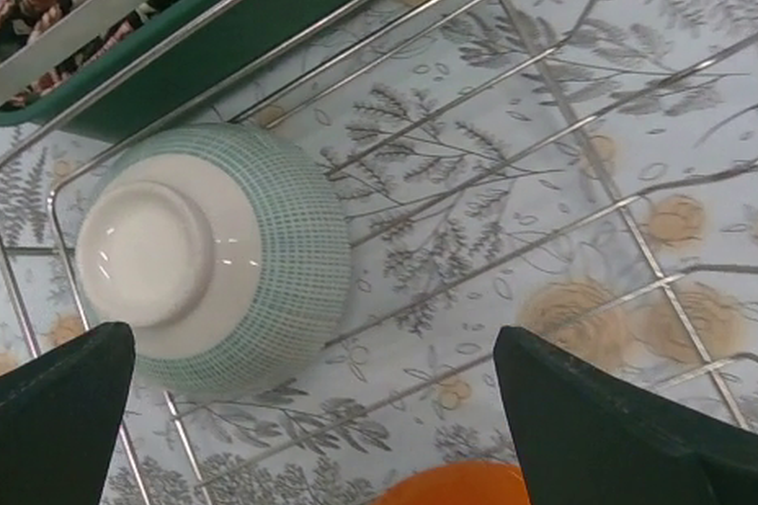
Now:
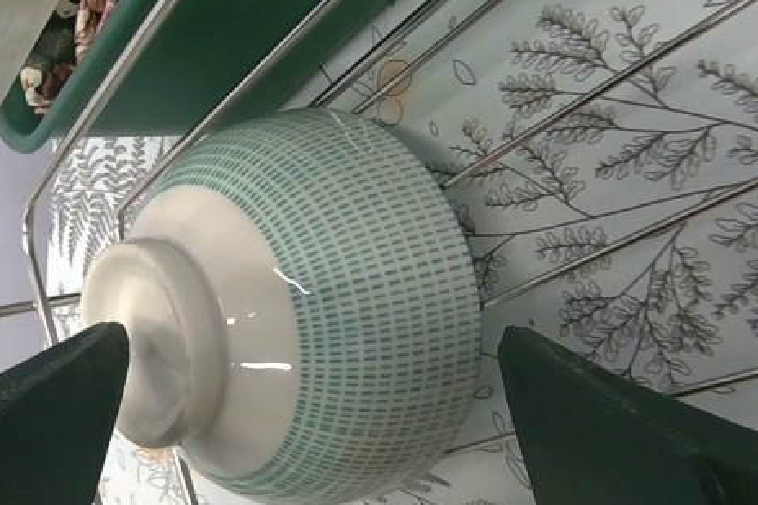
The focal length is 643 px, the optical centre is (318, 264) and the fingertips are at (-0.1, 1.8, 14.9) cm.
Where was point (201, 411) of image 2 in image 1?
[197, 294]
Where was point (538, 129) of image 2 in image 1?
[368, 152]
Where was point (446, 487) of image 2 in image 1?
[305, 396]
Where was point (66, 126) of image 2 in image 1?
[46, 118]
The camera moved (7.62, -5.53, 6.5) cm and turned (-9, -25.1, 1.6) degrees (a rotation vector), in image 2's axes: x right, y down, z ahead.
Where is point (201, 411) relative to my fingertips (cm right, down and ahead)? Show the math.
In image 1: (197, 294)
Lens distortion: small
Corrected for the turn = (197, 294) rotated by (9, 25.1, -1.6) degrees = (484, 190)
Shift in x = 484 - 201 = 283 px
Pixels from centre = 484 - 318 = 166 px
Depth = (focal length * move right - pixels from centre * move ahead) / shift = (643 * 7.62 - 166 * 6.5) / 283 = (4899.66 - 1079) / 283 = 3820.66 / 283 = 13.5 cm
Right of the camera = (x - centre x) * depth / focal length = (201 - 318) * 13.5 / 643 = -2.5 cm
Down from the camera = (y - centre y) * depth / focal length = (411 - 264) * 13.5 / 643 = 3.1 cm
From the fingertips = (right, down, depth) - fingertips = (-2.5, 3.1, 13.5) - (-0.1, 1.8, 14.9) = (-2.4, 1.3, -1.4) cm
Between the fingers? maybe
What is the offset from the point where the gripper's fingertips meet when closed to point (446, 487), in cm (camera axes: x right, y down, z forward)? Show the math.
In image 1: (305, 396)
Lens distortion: small
Corrected for the turn = (305, 396) rotated by (9, 25.1, -1.6) degrees = (604, 295)
Shift in y = 295 - 487 = -192 px
Pixels from centre = 295 - 264 = 31 px
Depth = (focal length * move down - pixels from centre * move ahead) / shift = (643 * (-5.53) - 31 * 6.5) / (-192) = (-3555.79 - 201.5) / (-192) = -3757.29 / (-192) = 19.6 cm
Right of the camera = (x - centre x) * depth / focal length = (446 - 318) * 19.6 / 643 = 3.9 cm
Down from the camera = (y - centre y) * depth / focal length = (487 - 264) * 19.6 / 643 = 6.8 cm
From the fingertips = (right, down, depth) - fingertips = (3.9, 6.8, 19.6) - (-0.1, 1.8, 14.9) = (4.0, 5.0, 4.7) cm
Between the fingers? no
